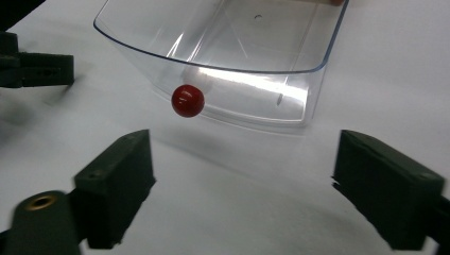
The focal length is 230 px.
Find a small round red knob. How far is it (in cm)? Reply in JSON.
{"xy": [188, 101], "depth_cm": 11.8}
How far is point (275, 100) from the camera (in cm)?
15.2
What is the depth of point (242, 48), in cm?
18.2
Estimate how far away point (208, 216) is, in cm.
12.4
